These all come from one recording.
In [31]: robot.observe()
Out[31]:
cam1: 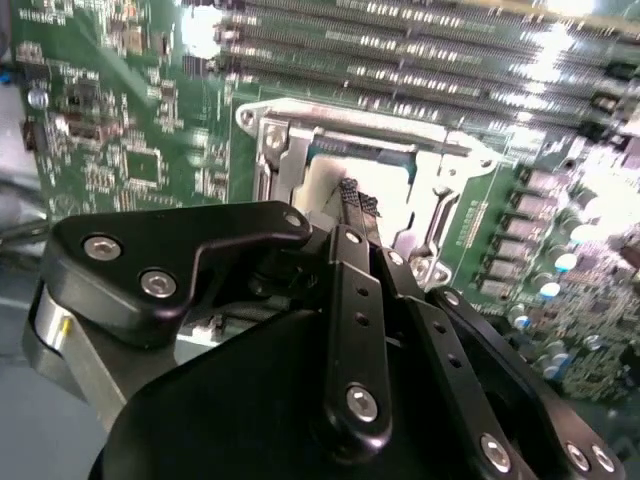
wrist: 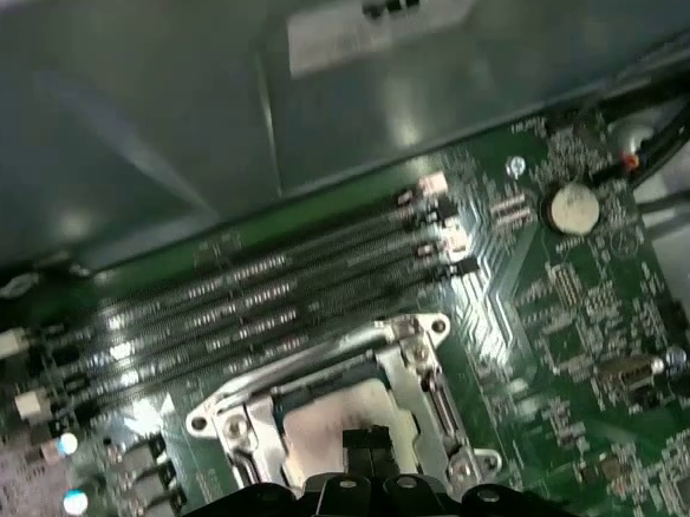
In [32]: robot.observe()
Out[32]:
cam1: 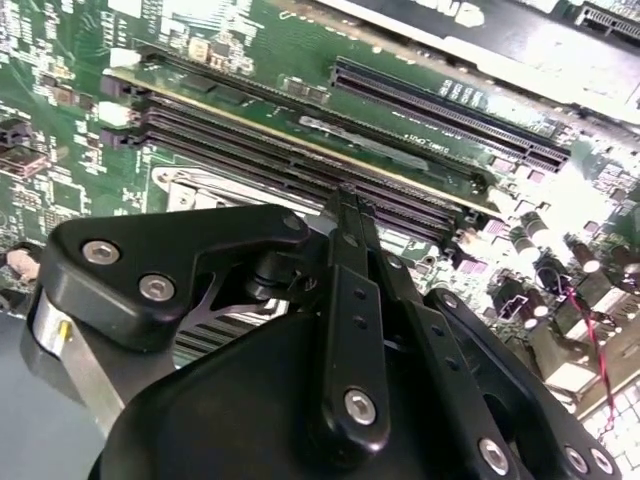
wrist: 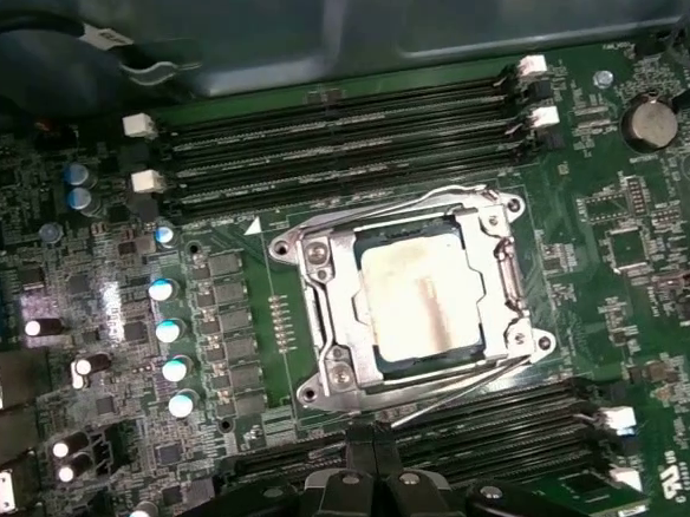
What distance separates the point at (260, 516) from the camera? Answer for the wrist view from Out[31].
93 millimetres
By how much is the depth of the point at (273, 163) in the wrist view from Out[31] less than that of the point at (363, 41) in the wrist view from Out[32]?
48 millimetres
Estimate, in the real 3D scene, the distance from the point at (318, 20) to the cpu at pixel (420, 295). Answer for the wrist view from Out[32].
101 millimetres
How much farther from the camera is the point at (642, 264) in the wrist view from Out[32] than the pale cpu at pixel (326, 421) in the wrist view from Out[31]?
30 millimetres
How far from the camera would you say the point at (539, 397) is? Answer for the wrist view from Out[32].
180 millimetres
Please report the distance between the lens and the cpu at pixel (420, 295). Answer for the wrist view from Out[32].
174 millimetres
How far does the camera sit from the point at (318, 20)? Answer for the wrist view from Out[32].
153 millimetres
